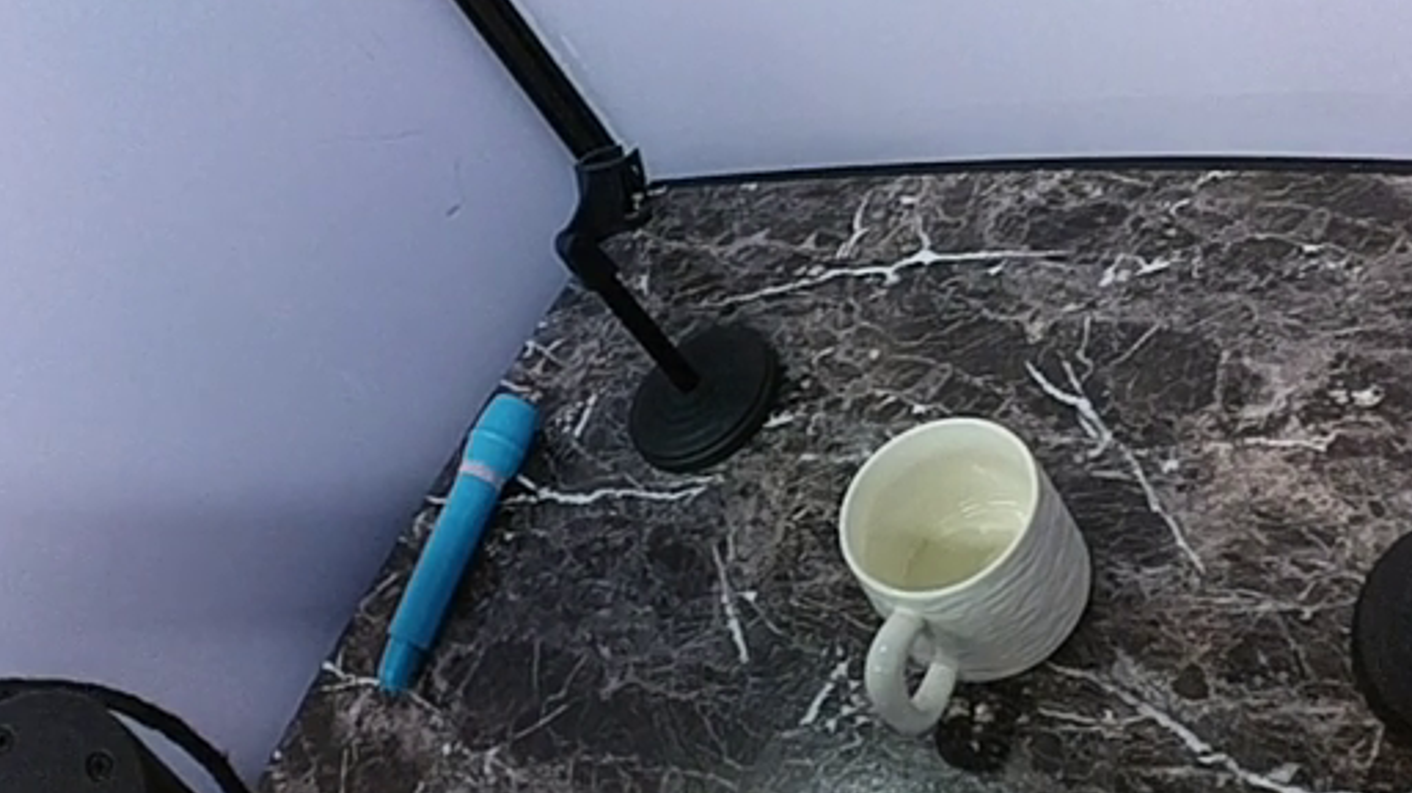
### Would a gripper entering from the left border of the photo reach the white mug sooner than one entering from the right border?
1. yes
2. no
2

### For which would a laser rangefinder at the camera measure a shorter light flight time: the blue microphone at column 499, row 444 or the white mug?
1. the blue microphone
2. the white mug
2

### If the two objects switched spots, which would shift right in the camera's view, the blue microphone or the white mug?
1. the white mug
2. the blue microphone
2

### If the picture were mirrored top-to-bottom, would the blue microphone then sit nearer the bottom edge than the white mug?
1. yes
2. no
1

